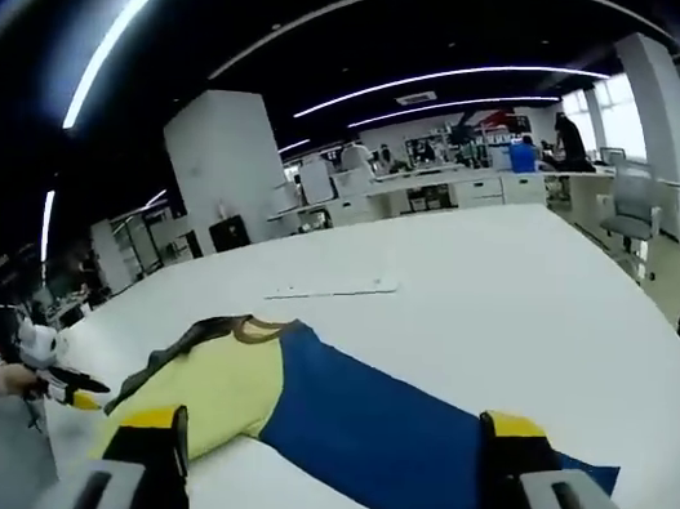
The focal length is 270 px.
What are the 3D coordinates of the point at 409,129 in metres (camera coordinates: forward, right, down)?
(5.664, 1.600, -2.908)

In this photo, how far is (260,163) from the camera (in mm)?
3123

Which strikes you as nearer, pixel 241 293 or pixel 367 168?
pixel 241 293

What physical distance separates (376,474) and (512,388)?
0.15 m

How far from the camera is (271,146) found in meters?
3.31

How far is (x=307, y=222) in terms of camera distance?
11.011 ft

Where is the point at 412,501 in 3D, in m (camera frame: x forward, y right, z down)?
(0.125, 0.054, 0.168)

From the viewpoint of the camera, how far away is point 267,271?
2.561 feet

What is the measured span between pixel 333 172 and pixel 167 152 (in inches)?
97.08

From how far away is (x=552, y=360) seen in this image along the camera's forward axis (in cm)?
20.3

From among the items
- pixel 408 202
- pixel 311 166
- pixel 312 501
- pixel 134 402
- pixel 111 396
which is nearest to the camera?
pixel 312 501

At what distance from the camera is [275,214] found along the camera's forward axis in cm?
279.5

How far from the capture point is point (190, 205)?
3.01 metres

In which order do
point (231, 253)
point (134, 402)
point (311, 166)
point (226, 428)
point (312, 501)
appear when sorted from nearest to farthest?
point (312, 501) < point (226, 428) < point (134, 402) < point (231, 253) < point (311, 166)

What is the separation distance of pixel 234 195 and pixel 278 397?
9.408 feet

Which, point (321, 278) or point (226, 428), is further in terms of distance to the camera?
point (321, 278)

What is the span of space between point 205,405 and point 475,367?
31.7 cm

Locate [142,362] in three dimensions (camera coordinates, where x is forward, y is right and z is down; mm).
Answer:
(412, -401, 208)

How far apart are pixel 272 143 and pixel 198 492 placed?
368.1 cm

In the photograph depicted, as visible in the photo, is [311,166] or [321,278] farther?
[311,166]

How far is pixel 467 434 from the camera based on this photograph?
0.545ft

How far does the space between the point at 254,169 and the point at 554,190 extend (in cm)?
429.6

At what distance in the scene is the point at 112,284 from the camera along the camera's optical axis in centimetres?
420.3
